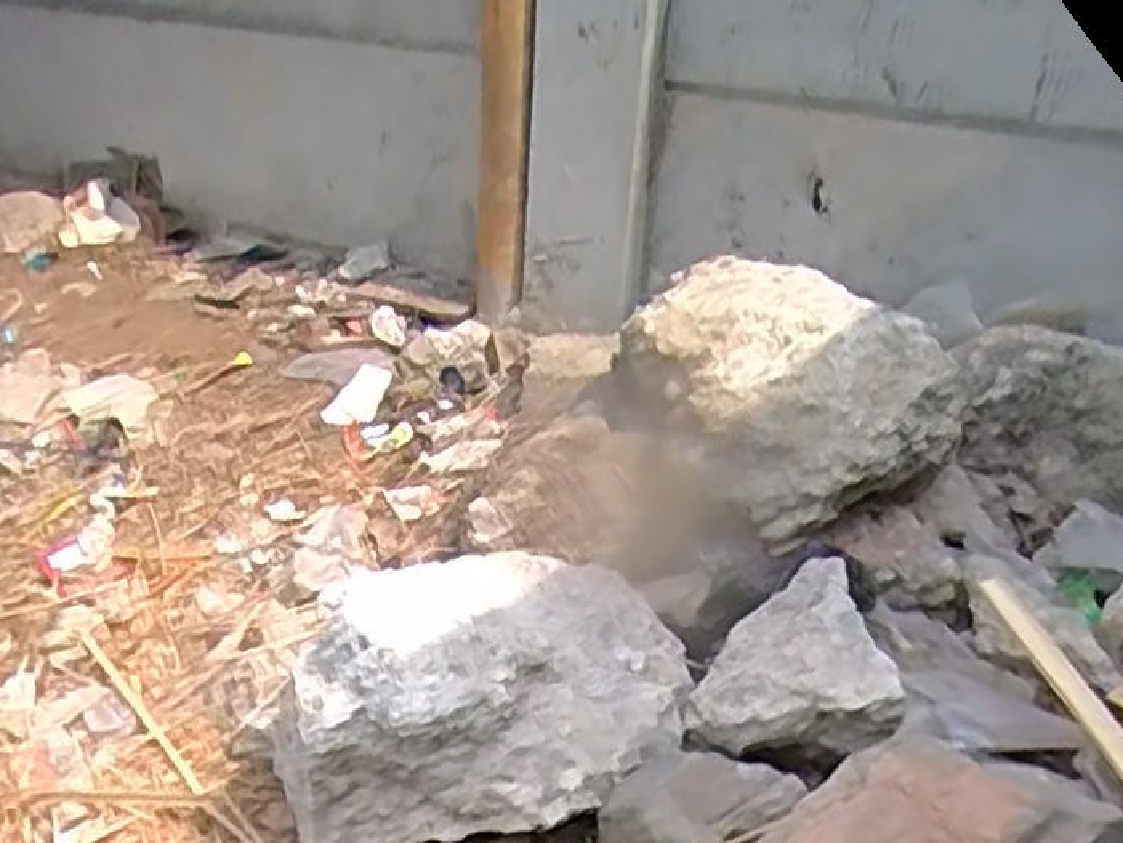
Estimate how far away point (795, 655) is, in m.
0.935
